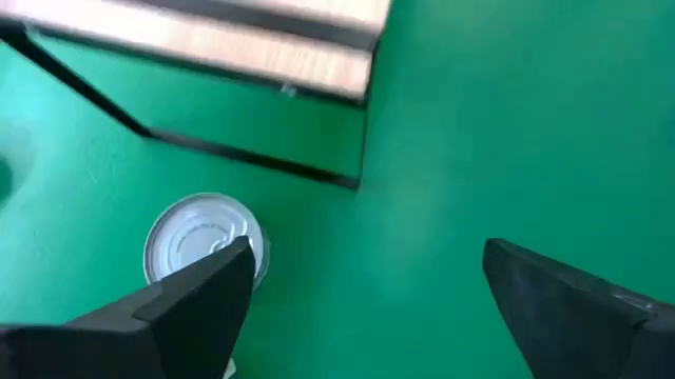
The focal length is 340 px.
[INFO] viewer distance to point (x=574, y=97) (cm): 30.6
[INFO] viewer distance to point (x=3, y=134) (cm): 30.3
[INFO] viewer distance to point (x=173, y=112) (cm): 30.6
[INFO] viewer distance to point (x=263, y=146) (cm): 29.7
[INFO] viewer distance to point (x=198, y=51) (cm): 15.0
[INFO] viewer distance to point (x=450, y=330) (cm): 26.2
